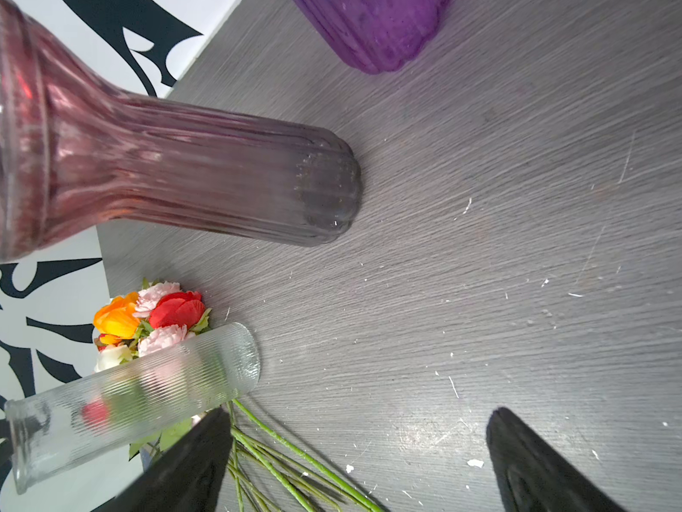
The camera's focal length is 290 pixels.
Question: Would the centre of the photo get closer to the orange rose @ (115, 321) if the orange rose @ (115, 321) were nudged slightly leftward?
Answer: No.

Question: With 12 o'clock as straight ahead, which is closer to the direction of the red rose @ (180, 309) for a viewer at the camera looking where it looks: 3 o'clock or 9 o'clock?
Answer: 9 o'clock.

